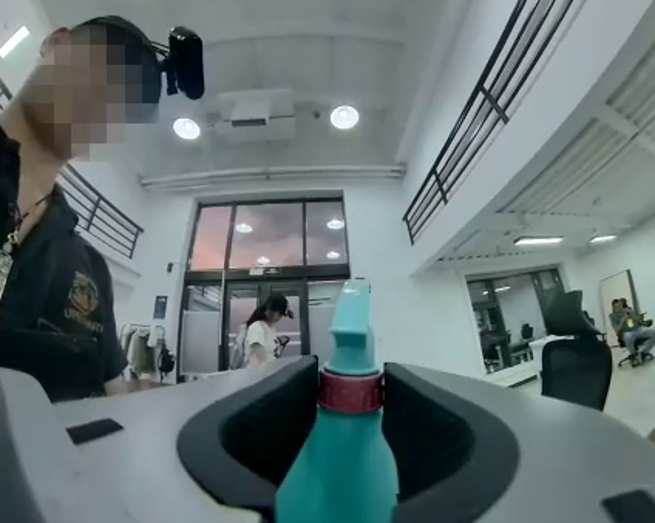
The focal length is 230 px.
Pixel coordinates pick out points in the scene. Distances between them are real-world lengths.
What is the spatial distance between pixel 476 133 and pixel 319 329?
3.735 metres

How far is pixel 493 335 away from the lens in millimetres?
3975

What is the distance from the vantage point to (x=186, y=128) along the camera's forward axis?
11.777ft

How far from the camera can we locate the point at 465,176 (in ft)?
7.996

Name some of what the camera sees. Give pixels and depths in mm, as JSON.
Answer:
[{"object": "red collar", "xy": [349, 391], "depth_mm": 100}]

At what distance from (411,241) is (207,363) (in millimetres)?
4361

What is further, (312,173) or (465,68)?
(312,173)

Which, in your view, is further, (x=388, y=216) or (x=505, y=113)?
(x=388, y=216)

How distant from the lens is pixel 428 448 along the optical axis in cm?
6.6

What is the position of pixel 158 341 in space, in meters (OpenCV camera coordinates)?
(-3.121, 1.494, 3.780)

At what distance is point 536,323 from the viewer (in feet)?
12.768

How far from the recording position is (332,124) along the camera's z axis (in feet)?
12.188

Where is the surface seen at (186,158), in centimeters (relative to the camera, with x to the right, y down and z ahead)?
(-302.3, -211.7, 432.5)

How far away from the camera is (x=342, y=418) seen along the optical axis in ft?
0.325

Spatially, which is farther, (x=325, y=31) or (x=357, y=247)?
(x=357, y=247)

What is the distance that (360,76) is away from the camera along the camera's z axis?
3.006 metres

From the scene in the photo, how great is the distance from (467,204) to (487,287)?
2855mm

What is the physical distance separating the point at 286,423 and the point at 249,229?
4.884 metres
